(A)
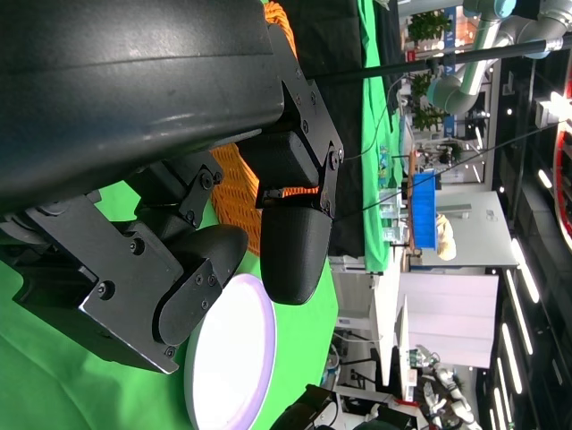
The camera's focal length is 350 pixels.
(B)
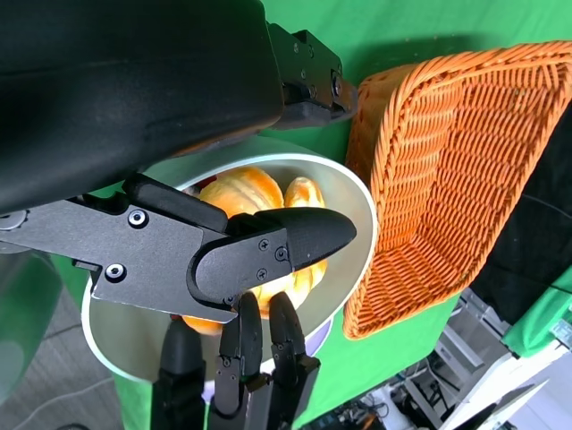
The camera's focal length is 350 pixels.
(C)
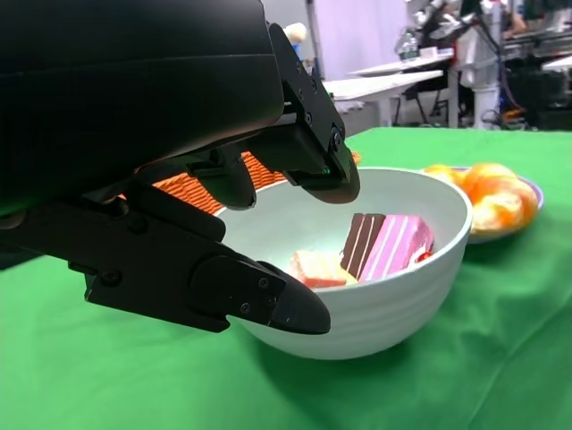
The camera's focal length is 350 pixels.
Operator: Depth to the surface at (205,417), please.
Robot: approximately 9.3 inches
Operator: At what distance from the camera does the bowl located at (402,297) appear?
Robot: approximately 7.3 inches
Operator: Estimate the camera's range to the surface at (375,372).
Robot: approximately 9.7 inches
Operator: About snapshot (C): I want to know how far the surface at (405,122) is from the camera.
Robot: approximately 150.6 inches
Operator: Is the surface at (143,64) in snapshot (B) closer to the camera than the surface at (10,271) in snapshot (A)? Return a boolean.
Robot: true
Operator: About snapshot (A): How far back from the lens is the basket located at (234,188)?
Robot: approximately 15.5 inches
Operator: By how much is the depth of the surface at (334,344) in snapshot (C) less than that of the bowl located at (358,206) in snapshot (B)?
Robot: 1.9 inches
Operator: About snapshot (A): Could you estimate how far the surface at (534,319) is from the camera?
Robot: approximately 174.7 inches
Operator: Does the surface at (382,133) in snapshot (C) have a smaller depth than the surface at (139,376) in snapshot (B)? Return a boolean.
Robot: false
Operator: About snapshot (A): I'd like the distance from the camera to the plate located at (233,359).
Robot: approximately 17.5 inches
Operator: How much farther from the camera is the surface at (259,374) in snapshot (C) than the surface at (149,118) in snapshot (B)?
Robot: 7.2 inches
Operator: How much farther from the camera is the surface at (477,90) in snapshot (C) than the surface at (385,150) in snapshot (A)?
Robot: 59.7 inches
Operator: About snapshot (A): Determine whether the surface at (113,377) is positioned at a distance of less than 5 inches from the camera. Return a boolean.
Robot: false
